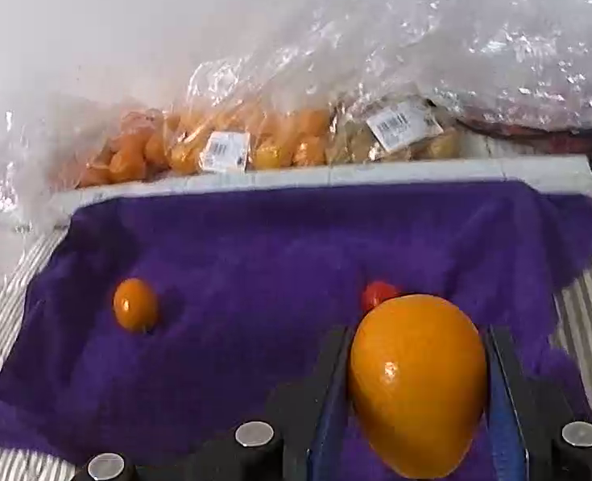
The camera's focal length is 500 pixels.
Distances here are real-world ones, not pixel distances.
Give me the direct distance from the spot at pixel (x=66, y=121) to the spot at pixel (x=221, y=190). The distance is about 18.5cm.
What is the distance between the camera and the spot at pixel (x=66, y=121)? Looks like 42.3cm.
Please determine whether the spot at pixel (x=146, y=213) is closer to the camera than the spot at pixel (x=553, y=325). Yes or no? No.
